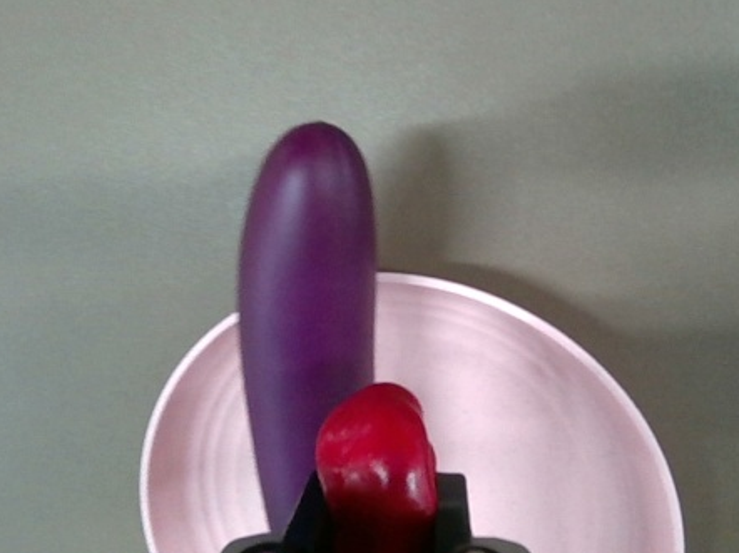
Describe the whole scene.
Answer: A round, pale pink plate sits on a plain grey surface, with a long purple eggplant lying across its edge. In the foreground, black gripper fingers hold a glossy red pepper. Soft shadows fall on the surface to the right.
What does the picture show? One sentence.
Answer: A gripper holds a shiny red pepper over a pink plate with a purple eggplant on it.
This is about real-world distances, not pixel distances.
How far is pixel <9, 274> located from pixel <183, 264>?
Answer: 3.2 in
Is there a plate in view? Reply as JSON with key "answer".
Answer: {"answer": "yes"}
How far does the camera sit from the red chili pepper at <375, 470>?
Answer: 5.3 in
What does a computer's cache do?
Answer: Stores frequently used data for quick access.
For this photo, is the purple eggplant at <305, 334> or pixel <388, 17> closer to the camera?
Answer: the purple eggplant at <305, 334>
